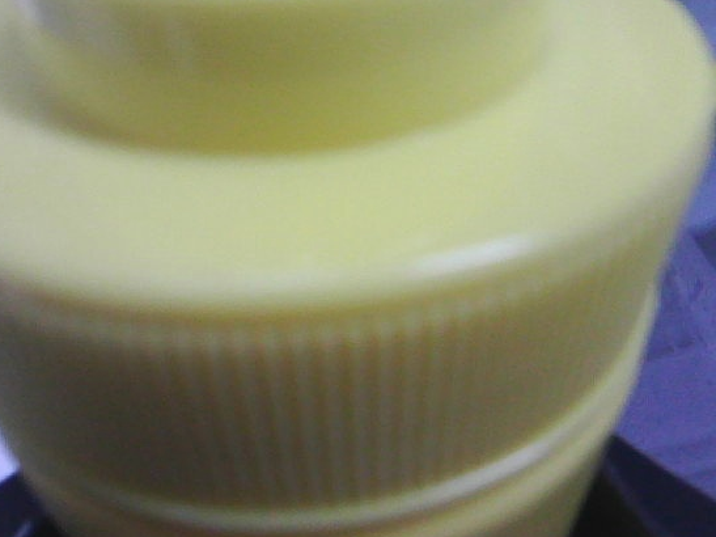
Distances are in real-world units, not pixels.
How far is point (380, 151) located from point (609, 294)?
2.5 centimetres

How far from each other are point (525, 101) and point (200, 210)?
0.033 m

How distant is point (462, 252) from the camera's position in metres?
0.053

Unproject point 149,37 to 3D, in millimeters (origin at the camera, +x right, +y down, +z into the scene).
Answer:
(-17, -19, 53)

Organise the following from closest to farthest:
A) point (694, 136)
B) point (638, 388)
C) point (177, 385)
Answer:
1. point (177, 385)
2. point (694, 136)
3. point (638, 388)

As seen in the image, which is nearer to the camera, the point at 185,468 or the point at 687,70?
the point at 185,468

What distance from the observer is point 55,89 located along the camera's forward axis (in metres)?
0.059

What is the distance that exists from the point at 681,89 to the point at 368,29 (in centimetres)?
3.9

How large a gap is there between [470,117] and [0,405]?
0.162 ft

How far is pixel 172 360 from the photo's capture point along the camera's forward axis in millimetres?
48

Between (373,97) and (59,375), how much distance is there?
3.5cm

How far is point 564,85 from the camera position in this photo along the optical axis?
0.064m

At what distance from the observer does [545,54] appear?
0.215ft

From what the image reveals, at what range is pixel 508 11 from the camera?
6.2 cm

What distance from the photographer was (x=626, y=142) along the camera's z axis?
0.205ft

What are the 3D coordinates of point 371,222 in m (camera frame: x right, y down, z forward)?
(0.001, -0.004, 0.053)

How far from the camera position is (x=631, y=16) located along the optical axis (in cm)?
7.9

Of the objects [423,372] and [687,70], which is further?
[687,70]

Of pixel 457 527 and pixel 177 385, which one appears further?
pixel 457 527

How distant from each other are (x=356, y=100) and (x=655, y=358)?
22.28 inches

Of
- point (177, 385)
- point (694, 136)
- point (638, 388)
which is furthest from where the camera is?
point (638, 388)

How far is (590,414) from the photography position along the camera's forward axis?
0.064 m

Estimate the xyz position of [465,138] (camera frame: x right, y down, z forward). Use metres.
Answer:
(0.010, -0.012, 0.059)
